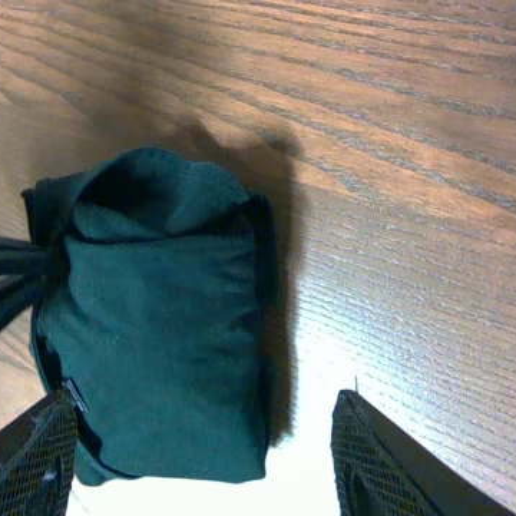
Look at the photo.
Do I correct left or right to get aligned with the dark cloth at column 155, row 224?
The answer is left.
How far away does the dark cloth sit from the point where this was shot?
Around 8.8 inches.
